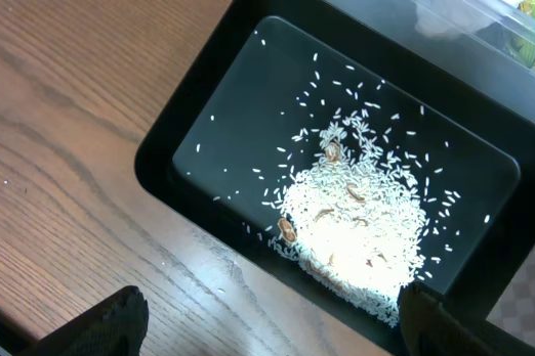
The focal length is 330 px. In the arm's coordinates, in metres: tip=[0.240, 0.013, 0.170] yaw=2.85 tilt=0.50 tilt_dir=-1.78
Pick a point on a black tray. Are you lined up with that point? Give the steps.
Black tray: pixel (508, 167)
Going straight down, the gripper lands at: (277, 235)
Gap right in the picture ≈ 0.184 m
Gap up in the picture ≈ 0.057 m
Picture right, in the arm's axes = (cos(yaw), sin(yaw)) = (cos(2.85), sin(2.85)) = (-0.958, 0.287)
Picture up, in the arm's axes = (-sin(yaw), cos(yaw)) = (-0.287, -0.958)
Move = gap right · picture right + gap up · picture up = 0.184 · (-0.958, 0.287) + 0.057 · (-0.287, -0.958) = (-0.193, -0.002) m
Goal = tip + move = (0.240, 0.013) + (-0.193, -0.002) = (0.047, 0.011) m
Length of the move = √((-0.193)² + (-0.002)²) = 0.193 m
Lined up (within 0.02 m)? 0.193 ≥ 0.02, so no
